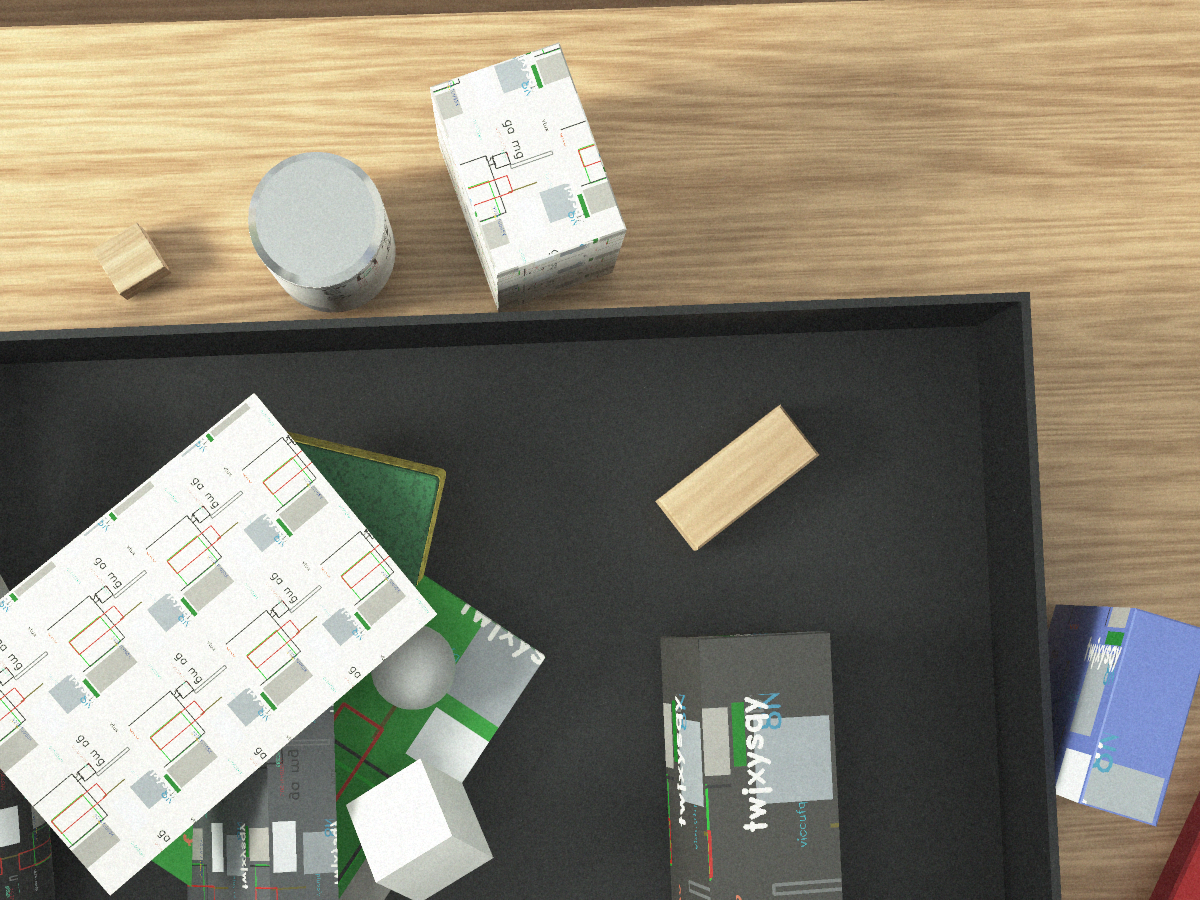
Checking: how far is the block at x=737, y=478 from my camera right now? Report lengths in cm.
127
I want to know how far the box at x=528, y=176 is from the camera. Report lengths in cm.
115
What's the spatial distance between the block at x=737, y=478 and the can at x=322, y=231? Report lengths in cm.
25
